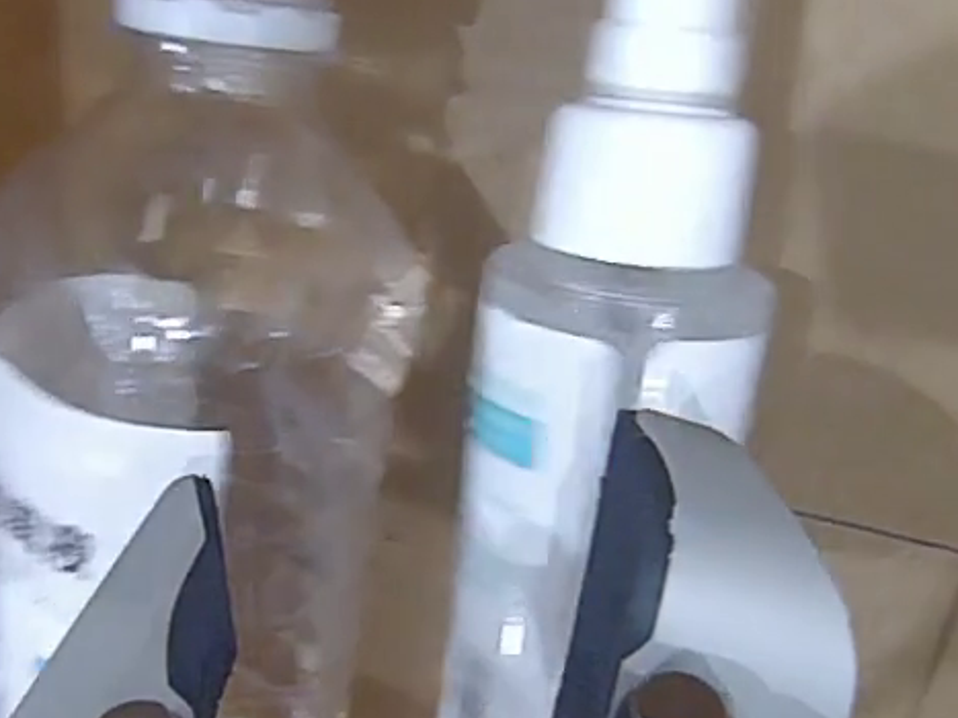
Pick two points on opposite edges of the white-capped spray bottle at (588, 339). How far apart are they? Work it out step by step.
Physical size ~ 3.6 cm
Endpoints: (479, 317), (758, 375)
Size in the image = sqrt((758 - 479)**2 + (375 - 317)**2) = 285 px
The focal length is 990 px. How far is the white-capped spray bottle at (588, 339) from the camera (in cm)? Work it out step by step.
Distance = focal length * physical size / size in the image = 990 * 3.6 / 285 = 12.5 cm
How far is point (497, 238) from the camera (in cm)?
15.8
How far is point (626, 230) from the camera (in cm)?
11.8
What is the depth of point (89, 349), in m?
0.124
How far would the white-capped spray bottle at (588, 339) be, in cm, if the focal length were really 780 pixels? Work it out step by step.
Distance = focal length * physical size / size in the image = 780 * 3.6 / 285 = 9.9 cm
